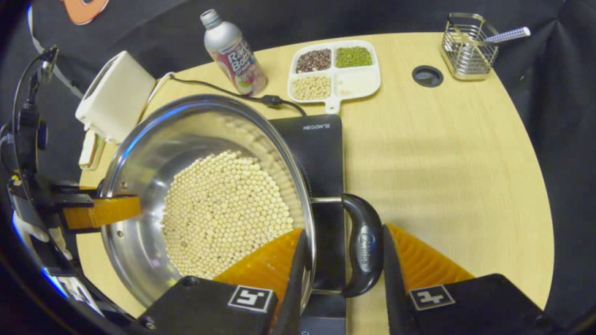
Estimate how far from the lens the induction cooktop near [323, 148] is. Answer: Estimated at 26.9 cm.
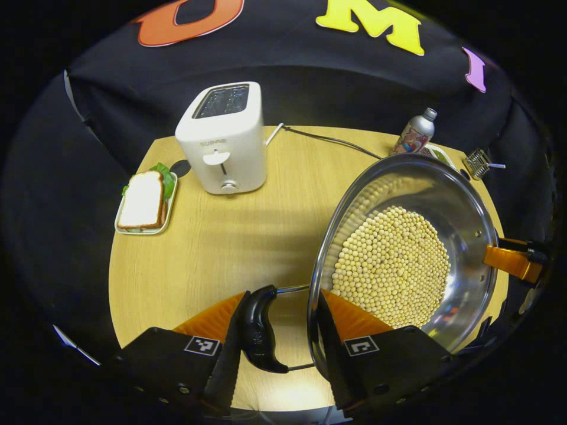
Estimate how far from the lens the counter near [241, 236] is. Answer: Estimated at 30.4 cm.
